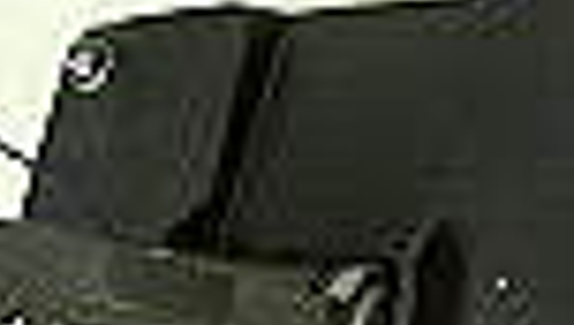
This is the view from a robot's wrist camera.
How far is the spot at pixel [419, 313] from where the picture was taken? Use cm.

43.5 cm, roughly.

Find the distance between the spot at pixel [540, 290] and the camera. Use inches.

16.2 in from the camera.

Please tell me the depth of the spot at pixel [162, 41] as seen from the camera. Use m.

Its depth is about 0.652 m.

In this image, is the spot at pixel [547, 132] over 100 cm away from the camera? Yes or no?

no

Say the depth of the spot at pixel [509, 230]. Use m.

Around 0.430 m.

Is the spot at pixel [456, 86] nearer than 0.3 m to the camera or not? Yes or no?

no

